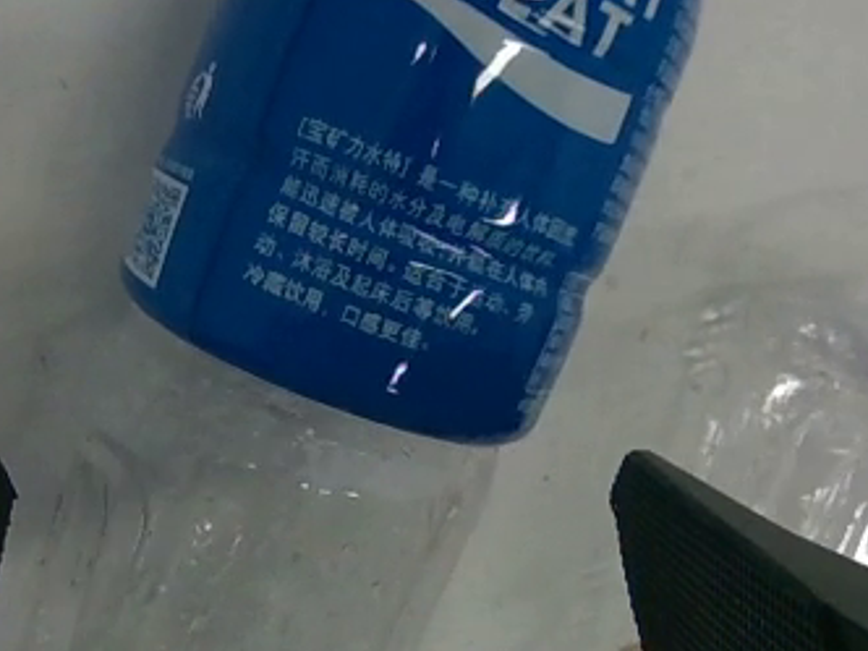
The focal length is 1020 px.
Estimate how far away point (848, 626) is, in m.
0.083
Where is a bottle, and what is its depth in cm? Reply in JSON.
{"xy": [450, 35], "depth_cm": 11.4}
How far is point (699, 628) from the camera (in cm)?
11.5
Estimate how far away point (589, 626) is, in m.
0.231
